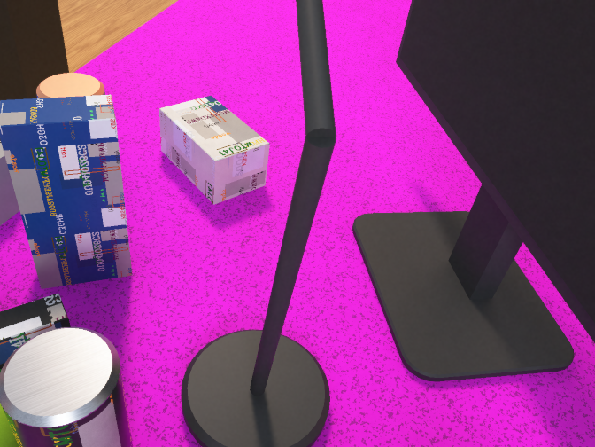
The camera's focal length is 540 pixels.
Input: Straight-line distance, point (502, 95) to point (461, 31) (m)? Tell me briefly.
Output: I get 0.100 metres.
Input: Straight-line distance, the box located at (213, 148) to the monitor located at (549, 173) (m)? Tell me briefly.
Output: I get 0.340 metres.
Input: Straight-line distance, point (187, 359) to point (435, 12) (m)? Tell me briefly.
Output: I get 0.434 metres.
